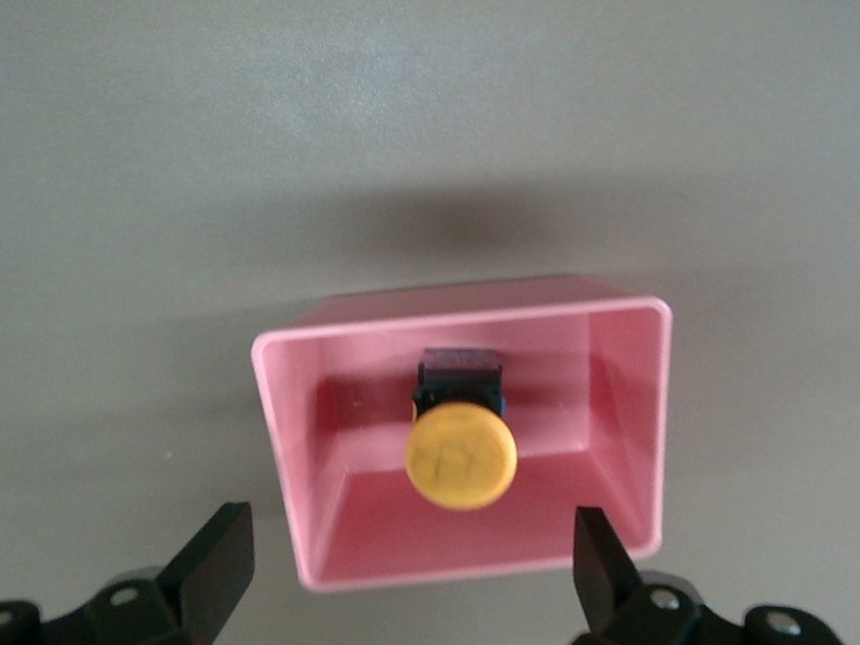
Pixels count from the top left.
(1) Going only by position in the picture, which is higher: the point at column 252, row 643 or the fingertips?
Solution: The fingertips
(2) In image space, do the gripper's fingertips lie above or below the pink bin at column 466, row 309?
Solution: Below
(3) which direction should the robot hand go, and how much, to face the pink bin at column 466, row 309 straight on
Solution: Right 1.5 centimetres, then up 5.9 centimetres
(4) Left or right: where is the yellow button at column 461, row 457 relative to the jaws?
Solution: Right
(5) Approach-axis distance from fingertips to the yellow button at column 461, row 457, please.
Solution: Roughly 2.6 centimetres
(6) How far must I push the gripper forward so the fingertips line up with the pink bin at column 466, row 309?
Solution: Roughly 4.2 centimetres
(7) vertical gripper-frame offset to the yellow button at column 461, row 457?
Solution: Up 1.0 centimetres
